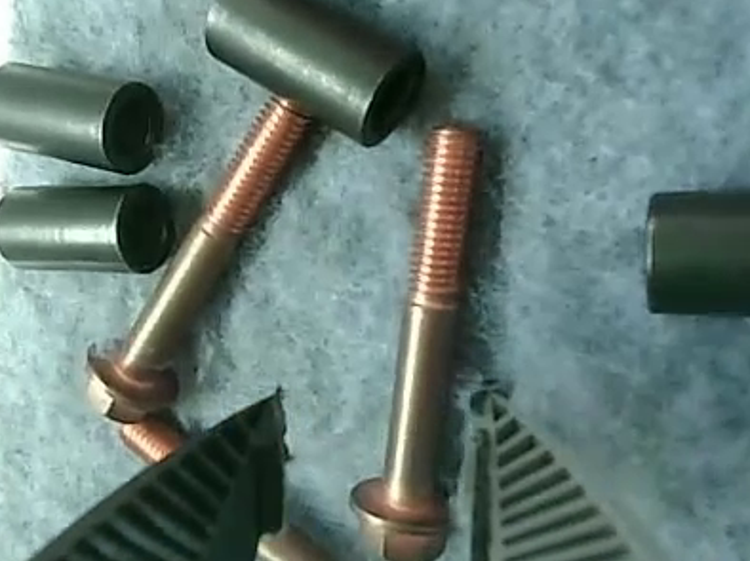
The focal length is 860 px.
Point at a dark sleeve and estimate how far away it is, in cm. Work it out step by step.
Position in the image: (315, 52)
Endpoints: (215, 3), (411, 109)
Span in pixels = sqrt((411 - 215)^2 + (109 - 3)^2) = 223 px
Actual span ≈ 3.7 cm
Depth = focal length * actual span / span in pixels = 860 * 3.7 / 223 = 14.3 cm
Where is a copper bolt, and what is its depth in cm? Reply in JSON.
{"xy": [419, 324], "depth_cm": 14.4}
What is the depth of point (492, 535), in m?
0.088
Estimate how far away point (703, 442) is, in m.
0.134
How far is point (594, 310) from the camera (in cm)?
13.8
